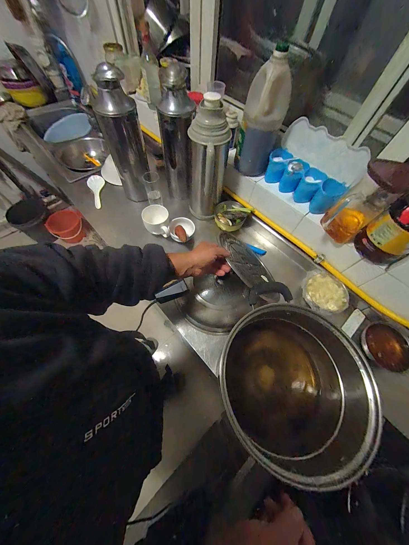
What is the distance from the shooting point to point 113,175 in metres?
0.837

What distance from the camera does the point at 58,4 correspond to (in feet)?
2.525

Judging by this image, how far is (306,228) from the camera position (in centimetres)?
60.1

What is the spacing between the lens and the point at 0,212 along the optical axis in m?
1.410

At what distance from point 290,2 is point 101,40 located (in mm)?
832

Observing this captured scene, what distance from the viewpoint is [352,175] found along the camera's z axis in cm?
53.5

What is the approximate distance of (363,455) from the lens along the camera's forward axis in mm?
315

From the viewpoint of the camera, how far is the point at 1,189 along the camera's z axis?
131.2cm

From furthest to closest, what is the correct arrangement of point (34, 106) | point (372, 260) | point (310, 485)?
1. point (34, 106)
2. point (372, 260)
3. point (310, 485)

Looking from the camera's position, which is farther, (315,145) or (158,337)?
(158,337)

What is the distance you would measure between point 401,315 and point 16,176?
219.9 cm

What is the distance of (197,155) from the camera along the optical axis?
1.945 ft

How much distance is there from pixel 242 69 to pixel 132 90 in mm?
506

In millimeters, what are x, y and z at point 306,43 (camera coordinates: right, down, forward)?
(433, -971, 788)

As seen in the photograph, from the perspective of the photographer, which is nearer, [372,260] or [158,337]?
[372,260]

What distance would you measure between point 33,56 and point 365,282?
1.751 metres

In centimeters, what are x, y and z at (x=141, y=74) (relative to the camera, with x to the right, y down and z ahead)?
(-26.2, -82.7, 77.7)

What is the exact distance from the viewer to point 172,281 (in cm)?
39.3

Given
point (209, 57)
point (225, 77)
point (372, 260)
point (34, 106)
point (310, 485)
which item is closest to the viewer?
point (310, 485)

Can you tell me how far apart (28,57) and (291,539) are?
1824mm

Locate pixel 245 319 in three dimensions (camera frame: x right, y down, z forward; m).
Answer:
(0.093, 0.105, 0.415)

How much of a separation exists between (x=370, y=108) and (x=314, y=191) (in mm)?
203

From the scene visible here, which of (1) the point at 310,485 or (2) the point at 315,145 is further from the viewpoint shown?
(2) the point at 315,145
